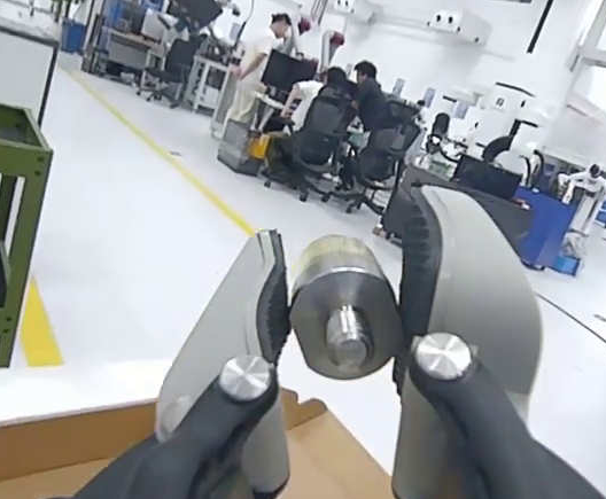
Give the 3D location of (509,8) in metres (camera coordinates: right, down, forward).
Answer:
(2.021, -2.412, 5.182)

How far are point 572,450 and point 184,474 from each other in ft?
7.138

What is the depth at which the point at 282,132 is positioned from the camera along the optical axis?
13.204 ft

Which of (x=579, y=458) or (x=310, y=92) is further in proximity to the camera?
(x=310, y=92)

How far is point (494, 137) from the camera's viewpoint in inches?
141.15

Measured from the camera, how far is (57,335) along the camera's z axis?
174.8 cm

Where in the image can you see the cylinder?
(340,326)

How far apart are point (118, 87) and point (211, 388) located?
6129mm

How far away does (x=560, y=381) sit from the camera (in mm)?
2379

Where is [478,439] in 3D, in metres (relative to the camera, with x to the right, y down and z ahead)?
(0.025, 0.028, 0.078)

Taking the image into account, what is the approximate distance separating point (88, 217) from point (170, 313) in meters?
0.865

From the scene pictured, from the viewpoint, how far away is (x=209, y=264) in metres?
2.504

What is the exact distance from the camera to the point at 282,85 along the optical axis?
4.199 m

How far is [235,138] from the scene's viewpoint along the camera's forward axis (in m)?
4.193

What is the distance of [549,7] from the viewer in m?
4.936

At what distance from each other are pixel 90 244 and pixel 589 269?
400.1 centimetres
